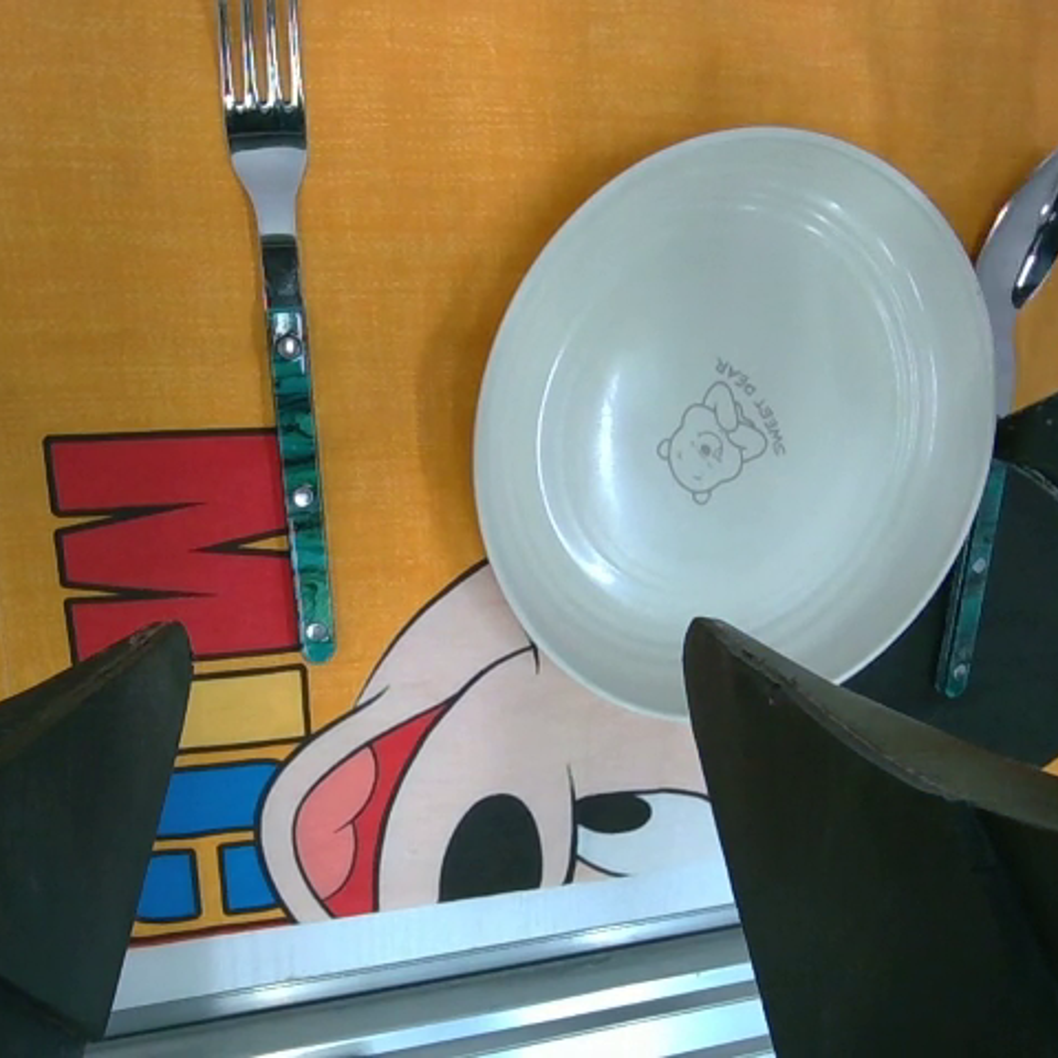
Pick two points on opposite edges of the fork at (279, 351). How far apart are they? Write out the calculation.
Physical span ≈ 17.8 cm
Opposite edges: (259, 47), (298, 632)
Span in the image = √((298 - 259)² + (632 - 47)²) = 586 px
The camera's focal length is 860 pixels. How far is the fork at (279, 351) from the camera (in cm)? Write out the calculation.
Distance from the camera = focal length · physical span / span in the image = 860 · 17.8 / 586 = 26.1 cm
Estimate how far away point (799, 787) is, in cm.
10.1
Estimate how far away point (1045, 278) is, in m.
0.316
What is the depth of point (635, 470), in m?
0.301
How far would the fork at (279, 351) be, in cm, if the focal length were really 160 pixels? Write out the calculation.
Distance from the camera = focal length · physical span / span in the image = 160 · 17.8 / 586 = 4.9 cm
